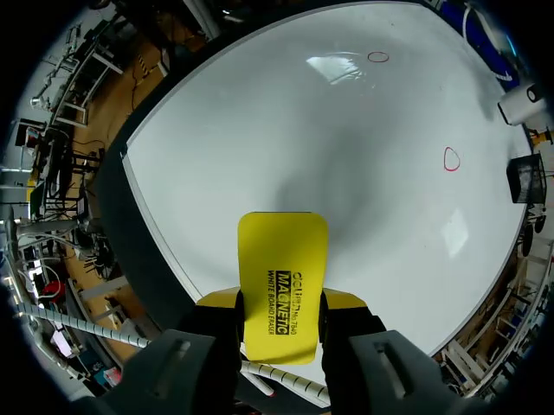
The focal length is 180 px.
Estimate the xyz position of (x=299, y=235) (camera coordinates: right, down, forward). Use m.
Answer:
(0.009, 0.012, 0.091)

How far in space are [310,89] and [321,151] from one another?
3.01 inches

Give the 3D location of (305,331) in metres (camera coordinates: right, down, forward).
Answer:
(0.014, 0.069, 0.088)

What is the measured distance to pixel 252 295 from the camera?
0.09m

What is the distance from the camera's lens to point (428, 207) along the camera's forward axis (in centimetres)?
15.3

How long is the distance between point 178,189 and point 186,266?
0.09 meters

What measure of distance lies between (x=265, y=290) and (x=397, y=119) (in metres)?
0.21

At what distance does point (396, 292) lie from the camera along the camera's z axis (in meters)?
0.16

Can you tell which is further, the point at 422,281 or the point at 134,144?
the point at 134,144

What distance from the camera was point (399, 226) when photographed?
0.16 metres

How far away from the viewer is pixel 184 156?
0.609 ft

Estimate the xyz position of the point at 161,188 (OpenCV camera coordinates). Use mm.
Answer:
(-150, -28, 191)

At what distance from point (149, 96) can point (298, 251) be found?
0.33 metres

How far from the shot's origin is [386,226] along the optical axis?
6.33 inches

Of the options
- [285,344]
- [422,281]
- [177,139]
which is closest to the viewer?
[285,344]

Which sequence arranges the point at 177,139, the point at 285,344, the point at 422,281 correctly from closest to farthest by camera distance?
1. the point at 285,344
2. the point at 422,281
3. the point at 177,139

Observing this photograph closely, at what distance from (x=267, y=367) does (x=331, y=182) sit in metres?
0.25

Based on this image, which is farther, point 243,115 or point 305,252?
point 243,115

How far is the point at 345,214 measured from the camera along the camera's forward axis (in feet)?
0.54

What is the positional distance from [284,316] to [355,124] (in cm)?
18.0

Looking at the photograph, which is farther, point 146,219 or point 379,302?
point 146,219

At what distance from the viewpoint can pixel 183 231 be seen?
7.39 inches

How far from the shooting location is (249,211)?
17.7 cm
